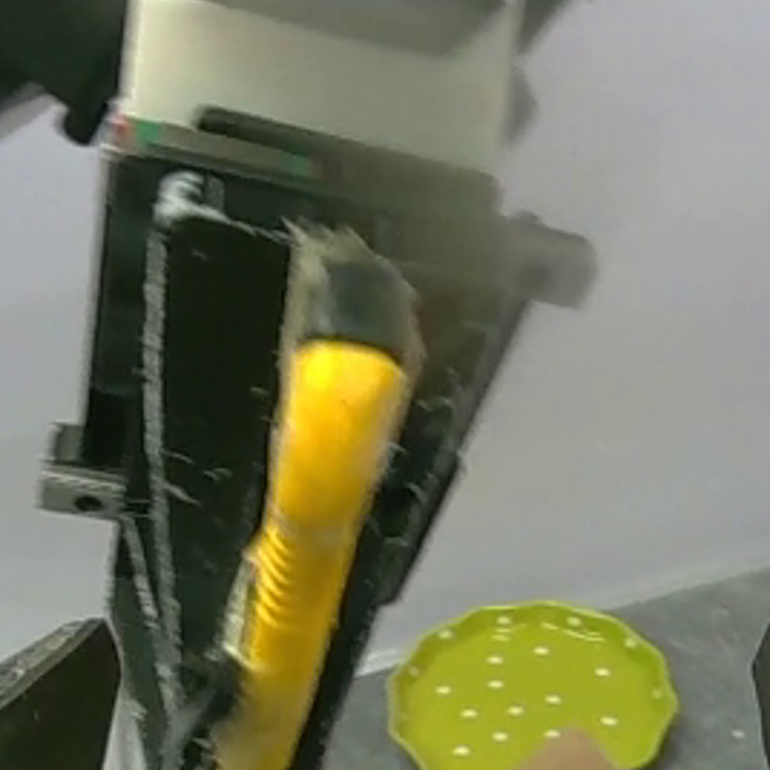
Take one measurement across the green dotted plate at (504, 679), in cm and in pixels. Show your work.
Real size ≈ 19.3 cm
Edge pixels: (392, 708), (669, 677)
Apparent size = sqrt((669 - 392)^2 + (708 - 677)^2) = 279 px
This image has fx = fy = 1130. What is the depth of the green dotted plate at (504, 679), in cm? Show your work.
Depth = focal length * real size / apparent size = 1130 * 19.3 / 279 = 78.2 cm
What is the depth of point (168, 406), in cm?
17.0
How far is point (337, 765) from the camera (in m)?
0.76
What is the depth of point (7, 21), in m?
0.24
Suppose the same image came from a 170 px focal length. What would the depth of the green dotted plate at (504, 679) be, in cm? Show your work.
Depth = focal length * real size / apparent size = 170 * 19.3 / 279 = 11.8 cm
